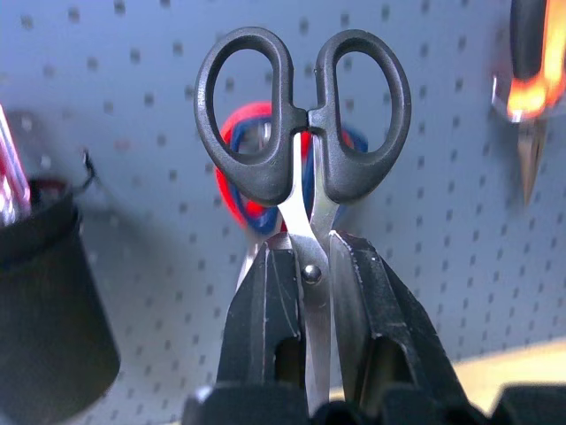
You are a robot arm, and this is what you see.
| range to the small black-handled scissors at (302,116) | 100 millimetres |
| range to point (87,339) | 189 millimetres |
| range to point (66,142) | 211 millimetres |
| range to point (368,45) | 104 millimetres |
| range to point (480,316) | 322 millimetres |
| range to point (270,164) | 100 millimetres |
